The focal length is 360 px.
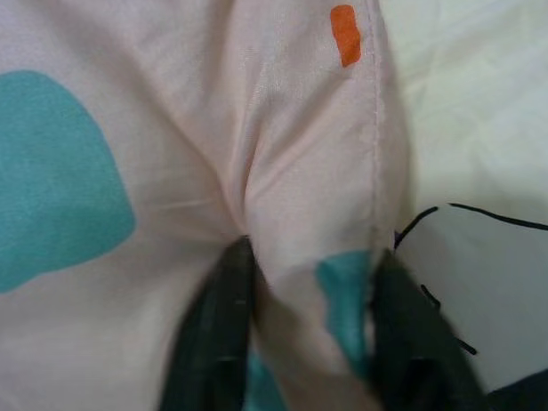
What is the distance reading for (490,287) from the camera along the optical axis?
12.3 centimetres

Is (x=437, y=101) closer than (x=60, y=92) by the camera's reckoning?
No

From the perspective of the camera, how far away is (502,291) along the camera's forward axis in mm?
121

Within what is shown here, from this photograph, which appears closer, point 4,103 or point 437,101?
point 4,103

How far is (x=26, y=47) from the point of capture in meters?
0.088

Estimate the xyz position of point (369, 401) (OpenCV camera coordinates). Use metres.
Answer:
(0.022, 0.044, 0.081)

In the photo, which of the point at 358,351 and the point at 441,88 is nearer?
the point at 358,351

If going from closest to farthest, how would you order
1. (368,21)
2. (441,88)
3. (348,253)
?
(348,253) → (368,21) → (441,88)

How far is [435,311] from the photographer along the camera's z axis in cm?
7.2

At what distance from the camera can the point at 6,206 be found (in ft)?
0.276

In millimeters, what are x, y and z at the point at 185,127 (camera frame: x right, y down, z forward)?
(-24, -21, 96)

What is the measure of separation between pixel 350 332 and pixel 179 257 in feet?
0.156

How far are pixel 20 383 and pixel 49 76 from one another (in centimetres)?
7.8

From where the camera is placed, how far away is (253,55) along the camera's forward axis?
0.097 m

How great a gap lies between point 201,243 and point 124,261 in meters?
0.020

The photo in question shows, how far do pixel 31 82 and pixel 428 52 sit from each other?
0.404 feet

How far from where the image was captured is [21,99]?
8.7 centimetres

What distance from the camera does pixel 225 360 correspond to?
0.069 metres

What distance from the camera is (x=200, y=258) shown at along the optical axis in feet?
0.322

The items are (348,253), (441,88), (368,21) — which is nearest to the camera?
(348,253)

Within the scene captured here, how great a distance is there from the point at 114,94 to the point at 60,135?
0.016m

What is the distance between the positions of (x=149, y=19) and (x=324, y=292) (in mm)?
84

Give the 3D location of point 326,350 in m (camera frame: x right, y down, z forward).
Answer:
(0.012, 0.032, 0.080)
